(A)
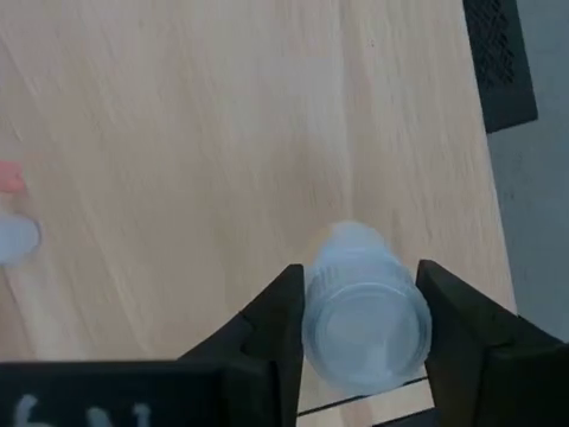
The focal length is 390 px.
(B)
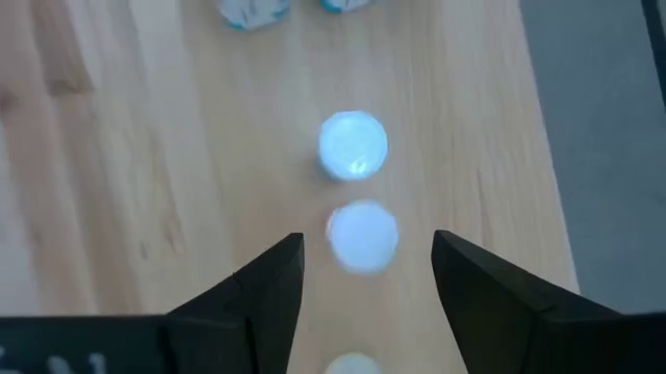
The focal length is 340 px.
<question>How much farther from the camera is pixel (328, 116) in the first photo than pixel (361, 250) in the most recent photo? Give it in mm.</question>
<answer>37 mm.</answer>
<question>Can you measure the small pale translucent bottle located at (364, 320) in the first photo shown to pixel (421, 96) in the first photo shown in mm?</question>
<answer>Roughly 120 mm.</answer>
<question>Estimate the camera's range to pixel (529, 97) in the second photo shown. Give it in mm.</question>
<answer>Roughly 204 mm.</answer>
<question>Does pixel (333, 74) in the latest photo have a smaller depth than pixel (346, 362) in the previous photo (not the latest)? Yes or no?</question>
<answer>No.</answer>
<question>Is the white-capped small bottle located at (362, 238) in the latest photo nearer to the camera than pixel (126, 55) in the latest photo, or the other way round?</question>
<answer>The white-capped small bottle located at (362, 238) in the latest photo.</answer>
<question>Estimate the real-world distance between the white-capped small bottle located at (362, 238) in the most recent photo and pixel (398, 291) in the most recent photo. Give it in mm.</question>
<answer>Roughly 77 mm.</answer>
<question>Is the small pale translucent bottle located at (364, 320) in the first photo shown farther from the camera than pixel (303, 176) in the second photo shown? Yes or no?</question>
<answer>No.</answer>
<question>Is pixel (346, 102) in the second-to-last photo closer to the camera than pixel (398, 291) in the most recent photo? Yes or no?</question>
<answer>Yes.</answer>
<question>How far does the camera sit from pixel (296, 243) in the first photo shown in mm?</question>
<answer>Roughly 170 mm.</answer>
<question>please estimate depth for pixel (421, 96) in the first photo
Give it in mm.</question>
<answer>Roughly 166 mm.</answer>
